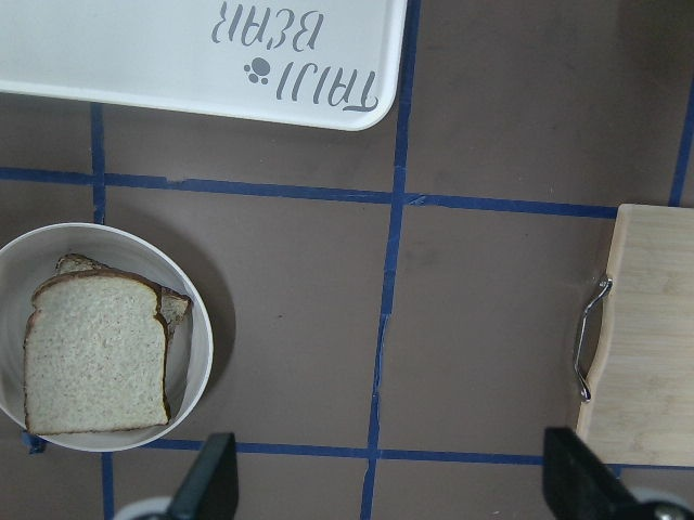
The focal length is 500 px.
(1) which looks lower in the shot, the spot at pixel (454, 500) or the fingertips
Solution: The spot at pixel (454, 500).
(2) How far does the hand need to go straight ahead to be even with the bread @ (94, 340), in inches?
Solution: 9.1 in.
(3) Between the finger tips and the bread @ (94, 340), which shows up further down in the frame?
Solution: The finger tips.
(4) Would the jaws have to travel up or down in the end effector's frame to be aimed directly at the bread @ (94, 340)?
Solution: Down.
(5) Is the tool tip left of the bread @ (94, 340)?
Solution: No.
